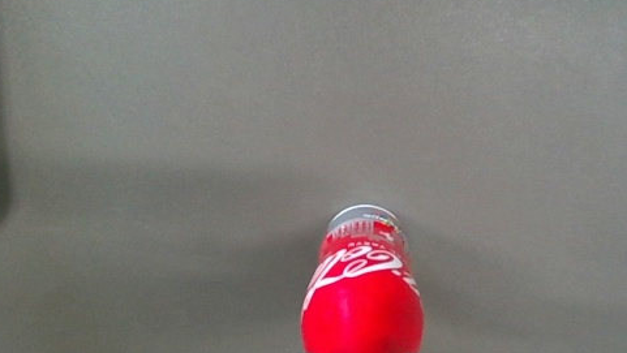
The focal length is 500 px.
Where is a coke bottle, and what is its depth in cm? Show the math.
Pixel: (361, 326)
Endpoints: (305, 347), (419, 347)
Size in pixels = 419 - 305 = 114 px
Actual size: about 3.8 cm
Distance = focal length * actual size / size in pixels = 500 * 3.8 / 114 = 16.7 cm
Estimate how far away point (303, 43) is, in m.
0.28
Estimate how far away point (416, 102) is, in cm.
29.0
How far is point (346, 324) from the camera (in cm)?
16.0
